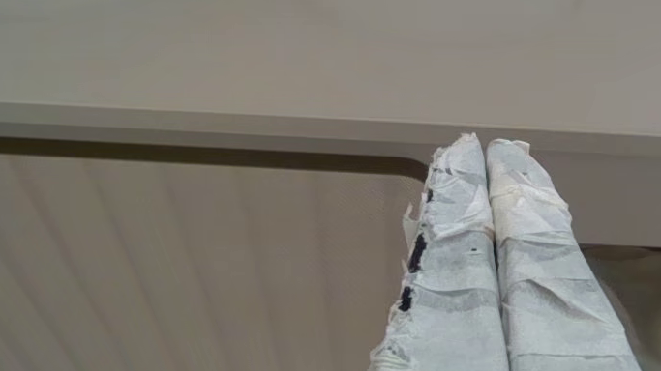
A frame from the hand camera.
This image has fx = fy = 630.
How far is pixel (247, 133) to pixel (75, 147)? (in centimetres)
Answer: My estimate is 11.0 centimetres.
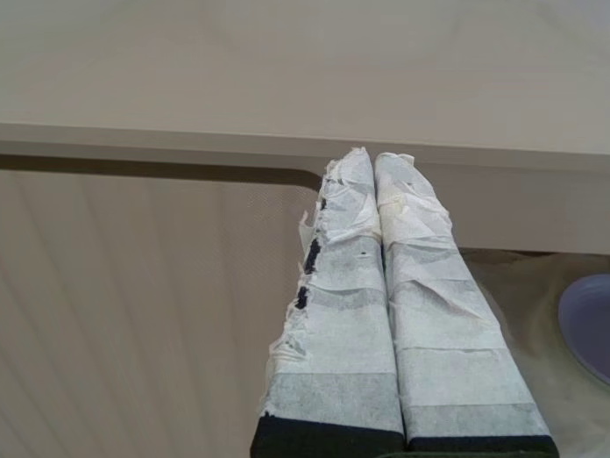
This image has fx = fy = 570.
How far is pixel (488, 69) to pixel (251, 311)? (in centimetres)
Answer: My estimate is 26.5 centimetres.
